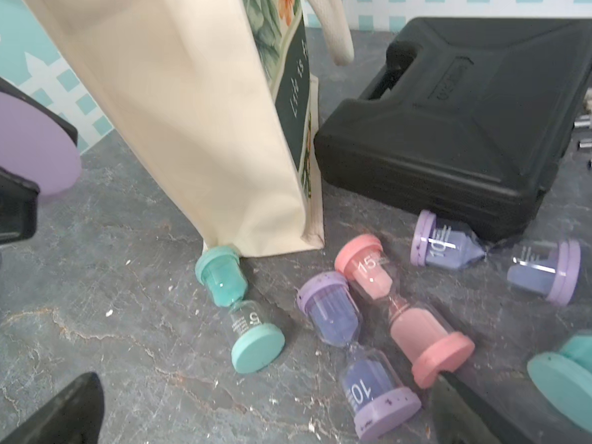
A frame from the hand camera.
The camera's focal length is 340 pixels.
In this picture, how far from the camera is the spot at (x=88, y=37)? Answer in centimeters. 18.5 cm
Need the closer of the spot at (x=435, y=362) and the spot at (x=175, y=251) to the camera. the spot at (x=435, y=362)
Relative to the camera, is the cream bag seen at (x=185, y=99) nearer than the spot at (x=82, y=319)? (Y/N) Y
